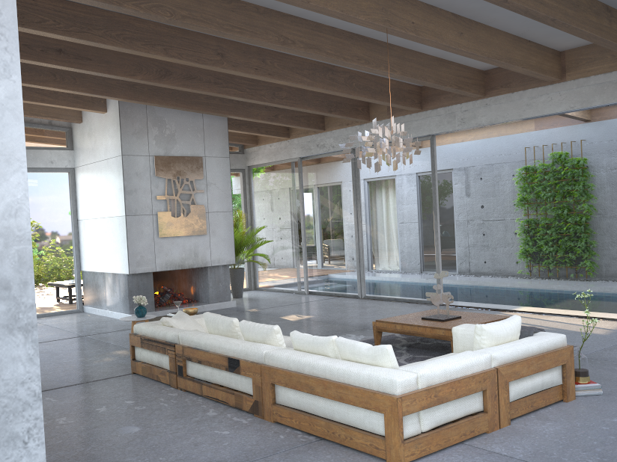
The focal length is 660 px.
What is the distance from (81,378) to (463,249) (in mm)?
10644

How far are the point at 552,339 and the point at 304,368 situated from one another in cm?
192

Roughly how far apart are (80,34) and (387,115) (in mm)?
5598

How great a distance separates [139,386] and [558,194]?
9.99 m

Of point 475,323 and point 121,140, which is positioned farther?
point 121,140

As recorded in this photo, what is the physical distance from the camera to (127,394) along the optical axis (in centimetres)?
593

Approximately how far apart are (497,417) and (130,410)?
289cm

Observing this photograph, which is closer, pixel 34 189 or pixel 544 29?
pixel 544 29

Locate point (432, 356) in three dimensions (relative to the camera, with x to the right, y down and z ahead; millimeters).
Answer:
(1283, 1301, 6919)

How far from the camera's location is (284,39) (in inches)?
292

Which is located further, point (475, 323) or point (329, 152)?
point (329, 152)

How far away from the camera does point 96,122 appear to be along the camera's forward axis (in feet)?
36.9

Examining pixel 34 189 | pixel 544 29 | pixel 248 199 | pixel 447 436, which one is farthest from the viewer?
pixel 248 199

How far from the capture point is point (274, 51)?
28.9 feet

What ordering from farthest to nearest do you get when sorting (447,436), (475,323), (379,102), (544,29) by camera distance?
(379,102) > (544,29) > (475,323) > (447,436)

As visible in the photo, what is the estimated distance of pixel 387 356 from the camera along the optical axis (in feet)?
14.0

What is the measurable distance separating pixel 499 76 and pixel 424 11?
2.84 m

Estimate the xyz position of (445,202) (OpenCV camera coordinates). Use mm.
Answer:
(3233, -681, 15879)

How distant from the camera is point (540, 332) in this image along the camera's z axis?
5236 millimetres

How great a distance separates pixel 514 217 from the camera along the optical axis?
47.2 feet

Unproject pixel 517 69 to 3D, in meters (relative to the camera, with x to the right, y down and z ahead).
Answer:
(2.56, -1.99, 8.31)

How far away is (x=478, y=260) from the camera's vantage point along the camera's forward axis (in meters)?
15.2

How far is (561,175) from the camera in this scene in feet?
43.6
